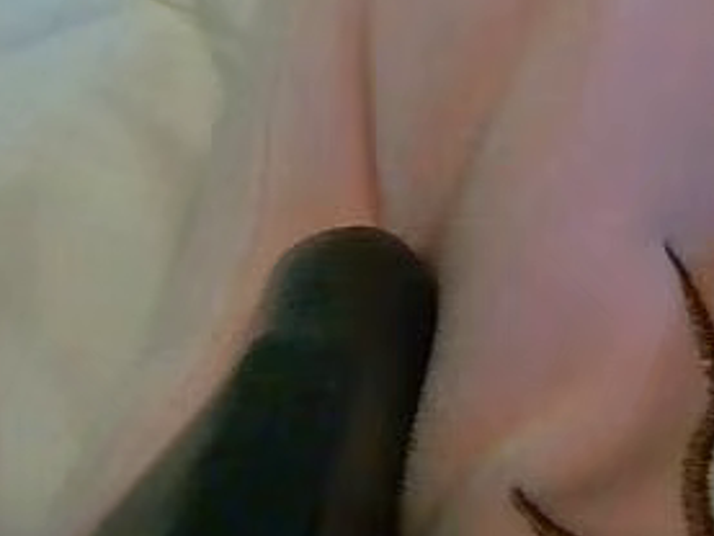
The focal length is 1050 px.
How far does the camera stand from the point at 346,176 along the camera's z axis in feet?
0.375

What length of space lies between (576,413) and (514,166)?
2.3 cm

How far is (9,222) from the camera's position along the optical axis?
164mm

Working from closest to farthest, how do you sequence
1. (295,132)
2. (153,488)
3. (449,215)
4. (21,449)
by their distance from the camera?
1. (153,488)
2. (449,215)
3. (295,132)
4. (21,449)

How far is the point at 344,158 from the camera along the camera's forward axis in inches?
4.54

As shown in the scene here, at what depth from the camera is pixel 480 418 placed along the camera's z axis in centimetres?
8.7

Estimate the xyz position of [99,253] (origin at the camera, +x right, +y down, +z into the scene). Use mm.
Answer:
(-37, -2, 162)

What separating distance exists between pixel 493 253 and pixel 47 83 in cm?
10.3

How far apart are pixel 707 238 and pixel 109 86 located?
11.1 centimetres

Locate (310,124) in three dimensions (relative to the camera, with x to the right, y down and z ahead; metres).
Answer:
(-0.005, -0.016, 0.122)

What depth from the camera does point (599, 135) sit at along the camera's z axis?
91mm

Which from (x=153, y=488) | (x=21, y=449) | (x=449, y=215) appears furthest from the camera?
(x=21, y=449)

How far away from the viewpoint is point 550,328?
88 mm

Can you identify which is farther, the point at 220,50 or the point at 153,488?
the point at 220,50

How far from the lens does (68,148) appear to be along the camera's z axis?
168 mm

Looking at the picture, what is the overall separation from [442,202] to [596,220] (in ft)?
0.055

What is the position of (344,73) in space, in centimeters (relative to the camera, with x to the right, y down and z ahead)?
(-0.1, -2.2, 11.8)

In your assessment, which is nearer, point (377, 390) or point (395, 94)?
point (377, 390)

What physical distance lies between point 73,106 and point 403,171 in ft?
0.267

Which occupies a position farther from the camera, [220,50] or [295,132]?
[220,50]

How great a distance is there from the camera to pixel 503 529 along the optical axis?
0.084 m

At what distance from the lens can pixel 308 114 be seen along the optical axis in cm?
12.3
